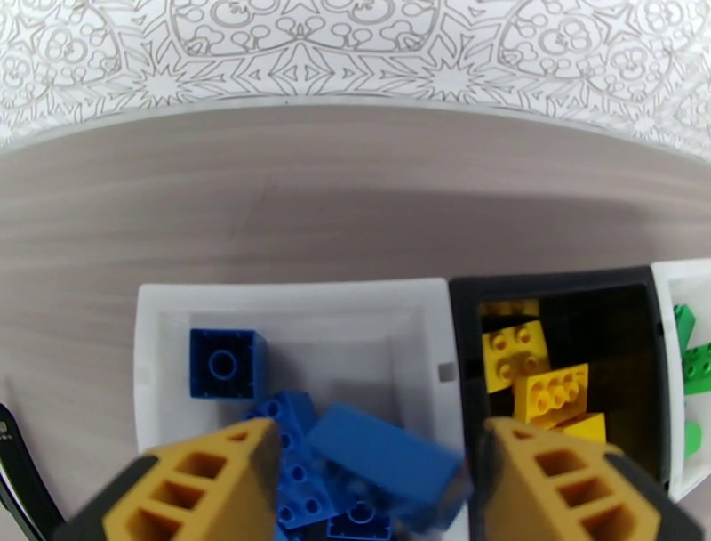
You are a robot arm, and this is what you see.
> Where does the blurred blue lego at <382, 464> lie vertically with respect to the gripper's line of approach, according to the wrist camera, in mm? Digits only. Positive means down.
+10
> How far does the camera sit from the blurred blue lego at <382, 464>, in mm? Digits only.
93
